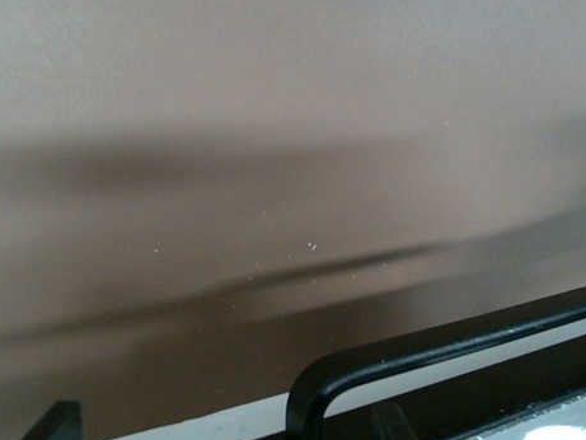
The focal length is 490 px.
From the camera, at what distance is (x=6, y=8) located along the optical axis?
0.216 meters

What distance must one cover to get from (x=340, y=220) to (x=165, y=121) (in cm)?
13.3

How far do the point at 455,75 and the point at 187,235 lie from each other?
21.5 centimetres

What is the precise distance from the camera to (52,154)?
0.240m

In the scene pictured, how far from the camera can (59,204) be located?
24.7 centimetres

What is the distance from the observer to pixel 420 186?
358mm

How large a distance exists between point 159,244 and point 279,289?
0.087m

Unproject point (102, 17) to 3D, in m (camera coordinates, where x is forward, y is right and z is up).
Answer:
(0.236, -0.094, 0.100)

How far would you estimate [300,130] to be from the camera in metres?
0.302

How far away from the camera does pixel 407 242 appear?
1.201ft

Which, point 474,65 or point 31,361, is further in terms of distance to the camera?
point 474,65

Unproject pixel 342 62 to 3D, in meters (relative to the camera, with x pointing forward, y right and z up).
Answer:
(0.305, 0.030, 0.096)

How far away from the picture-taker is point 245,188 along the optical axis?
29.4 centimetres

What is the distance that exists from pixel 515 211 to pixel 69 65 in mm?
348

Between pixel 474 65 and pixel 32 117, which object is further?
pixel 474 65

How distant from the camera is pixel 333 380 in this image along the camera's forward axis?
0.163m

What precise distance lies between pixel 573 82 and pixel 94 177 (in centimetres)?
37.3

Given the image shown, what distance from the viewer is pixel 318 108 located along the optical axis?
305 mm

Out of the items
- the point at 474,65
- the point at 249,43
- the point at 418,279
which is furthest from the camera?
the point at 418,279

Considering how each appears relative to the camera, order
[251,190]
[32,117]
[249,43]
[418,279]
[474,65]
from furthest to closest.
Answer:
[418,279] > [474,65] > [251,190] > [249,43] > [32,117]

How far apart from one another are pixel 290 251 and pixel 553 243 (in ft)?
0.863

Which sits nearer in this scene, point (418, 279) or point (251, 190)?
point (251, 190)

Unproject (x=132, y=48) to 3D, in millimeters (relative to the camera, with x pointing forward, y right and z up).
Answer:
(246, -82, 87)
